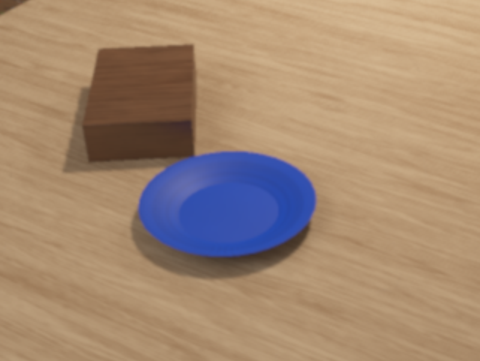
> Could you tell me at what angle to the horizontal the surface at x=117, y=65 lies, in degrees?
0°
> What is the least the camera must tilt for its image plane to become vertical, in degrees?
35°
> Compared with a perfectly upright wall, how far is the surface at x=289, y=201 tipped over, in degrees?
67°
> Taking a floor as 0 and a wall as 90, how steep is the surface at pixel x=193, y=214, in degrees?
0°
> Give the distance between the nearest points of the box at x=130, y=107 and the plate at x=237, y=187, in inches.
1.1 inches
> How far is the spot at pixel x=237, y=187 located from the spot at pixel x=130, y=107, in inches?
6.6 inches
